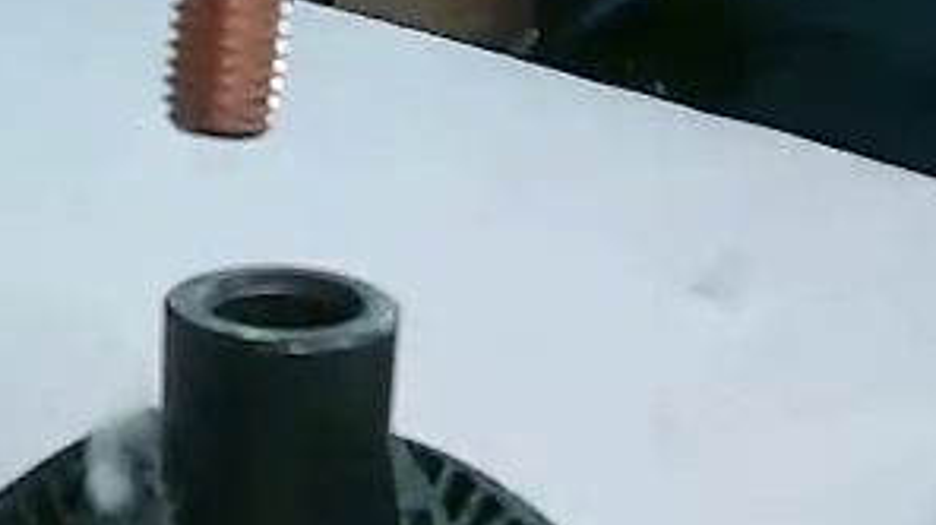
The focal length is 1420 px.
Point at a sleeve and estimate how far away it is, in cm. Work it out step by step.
Position in the image: (279, 390)
Edges: (164, 507), (395, 510)
Apparent size = √((395 − 164)² + (510 − 507)²) = 231 px
Physical size ≈ 2.0 cm
Depth = focal length × physical size / apparent size = 1420 × 2.0 / 231 = 12.3 cm
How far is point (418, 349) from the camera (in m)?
0.343
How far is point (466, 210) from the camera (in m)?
0.394
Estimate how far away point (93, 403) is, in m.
0.329
